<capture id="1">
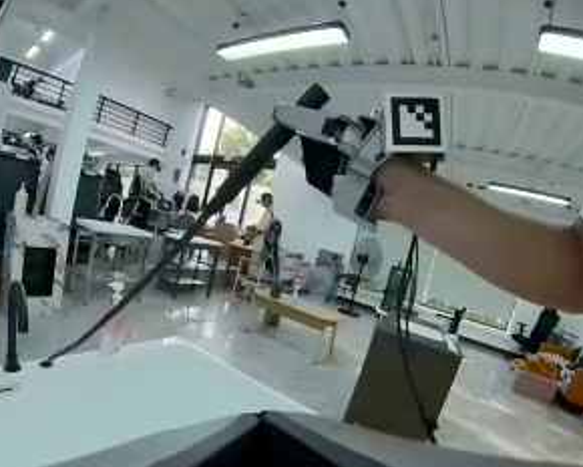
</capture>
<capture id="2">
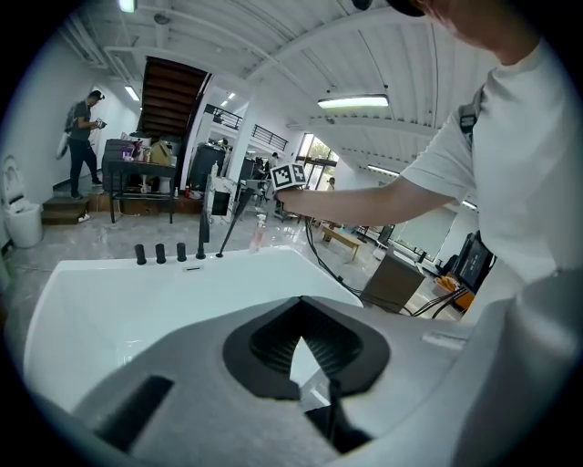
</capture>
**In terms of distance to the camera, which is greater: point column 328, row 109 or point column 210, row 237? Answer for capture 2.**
Point column 328, row 109.

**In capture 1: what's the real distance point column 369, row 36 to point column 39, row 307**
11.9 feet.

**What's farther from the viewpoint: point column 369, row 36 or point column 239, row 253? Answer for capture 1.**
Point column 239, row 253.

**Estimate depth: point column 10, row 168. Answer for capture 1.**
7.0 feet.

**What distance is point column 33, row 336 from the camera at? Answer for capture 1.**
5.4 feet.

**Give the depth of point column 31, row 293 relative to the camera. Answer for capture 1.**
6.3 feet.

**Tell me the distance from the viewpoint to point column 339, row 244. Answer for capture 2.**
11.9 feet.

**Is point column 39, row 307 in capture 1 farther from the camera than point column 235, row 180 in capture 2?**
No.

